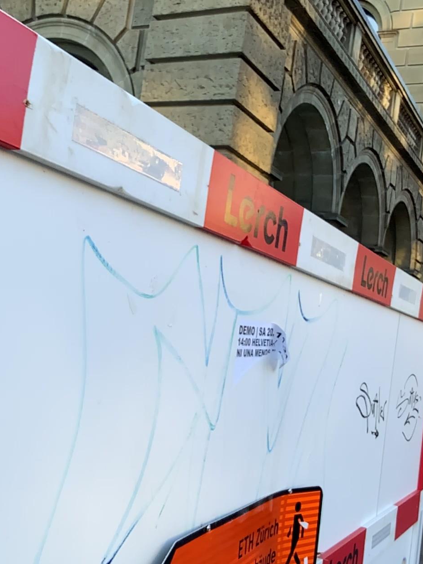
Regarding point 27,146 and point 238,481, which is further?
point 238,481

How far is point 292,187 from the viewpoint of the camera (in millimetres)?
1725

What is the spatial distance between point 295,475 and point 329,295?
52cm

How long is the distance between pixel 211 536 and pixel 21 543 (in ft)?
1.96

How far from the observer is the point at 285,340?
1786 mm

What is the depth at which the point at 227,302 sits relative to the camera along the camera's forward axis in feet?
4.95

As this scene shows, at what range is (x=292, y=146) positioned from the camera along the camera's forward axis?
1721 millimetres

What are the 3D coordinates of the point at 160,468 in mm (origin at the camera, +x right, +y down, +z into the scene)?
(-93, 338, 1313)

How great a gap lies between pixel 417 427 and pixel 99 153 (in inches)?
109

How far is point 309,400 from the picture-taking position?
1994 millimetres

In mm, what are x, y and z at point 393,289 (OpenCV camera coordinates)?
(695, 26, 2777)

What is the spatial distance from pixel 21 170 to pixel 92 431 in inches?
16.6

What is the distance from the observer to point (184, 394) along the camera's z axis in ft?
4.51

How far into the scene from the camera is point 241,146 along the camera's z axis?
1495 mm

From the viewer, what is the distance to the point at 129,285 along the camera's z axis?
118cm

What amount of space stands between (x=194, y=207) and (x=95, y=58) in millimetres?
357

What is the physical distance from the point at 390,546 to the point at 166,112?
2.57 meters

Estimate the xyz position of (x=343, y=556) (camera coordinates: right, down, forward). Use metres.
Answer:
(0.40, 0.84, 2.24)

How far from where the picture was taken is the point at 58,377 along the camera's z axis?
1029 mm
